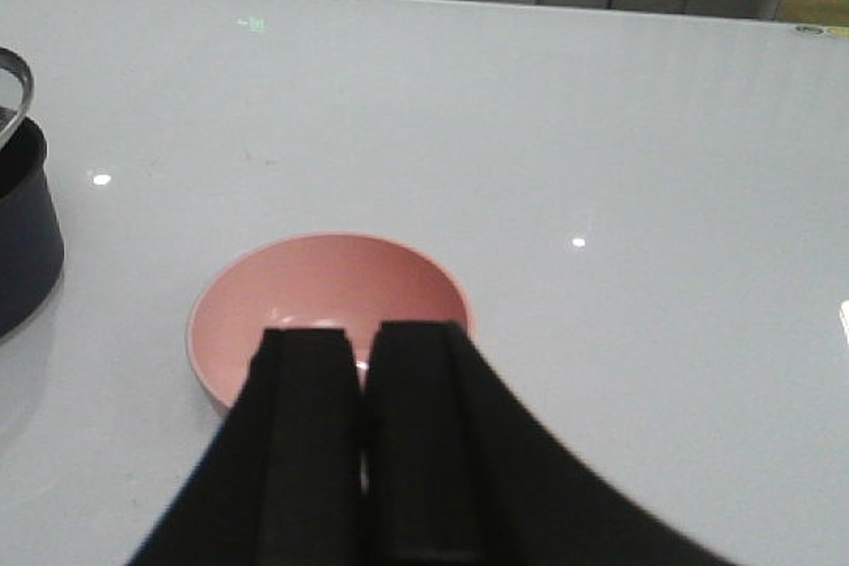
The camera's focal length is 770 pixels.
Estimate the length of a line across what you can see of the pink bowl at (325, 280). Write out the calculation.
Actual size ≈ 13.2 cm
Opposite edges: (188, 339), (450, 278)
Size in pixels = √((450 - 188)² + (339 - 278)²) = 269 px
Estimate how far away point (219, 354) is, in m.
0.377
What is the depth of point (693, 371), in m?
0.409
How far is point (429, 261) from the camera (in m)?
0.400
